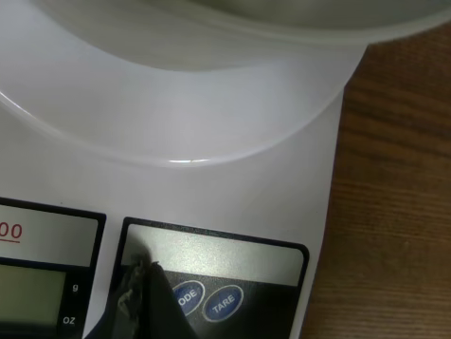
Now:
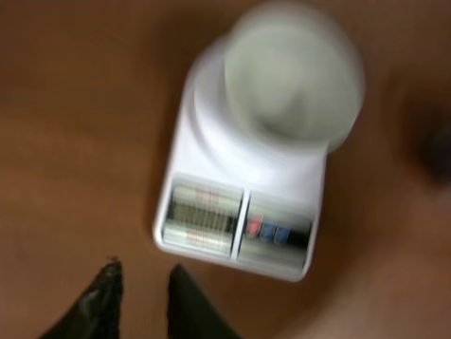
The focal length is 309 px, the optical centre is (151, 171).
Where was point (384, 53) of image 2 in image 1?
out of view
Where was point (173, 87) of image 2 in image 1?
out of view
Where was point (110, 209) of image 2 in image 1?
out of view
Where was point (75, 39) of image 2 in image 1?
out of view
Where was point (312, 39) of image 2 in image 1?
out of view
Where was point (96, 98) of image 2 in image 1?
out of view
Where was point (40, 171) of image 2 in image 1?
out of view
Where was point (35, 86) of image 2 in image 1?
out of view
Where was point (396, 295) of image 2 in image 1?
out of view
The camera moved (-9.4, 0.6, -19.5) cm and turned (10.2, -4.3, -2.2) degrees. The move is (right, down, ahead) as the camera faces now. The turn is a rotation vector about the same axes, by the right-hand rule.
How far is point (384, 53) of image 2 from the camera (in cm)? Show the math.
In image 1: out of view, so can't triangulate
Estimated depth ≈ 38.0 cm
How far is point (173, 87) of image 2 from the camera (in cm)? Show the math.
In image 1: out of view, so can't triangulate
Estimated depth ≈ 32.2 cm
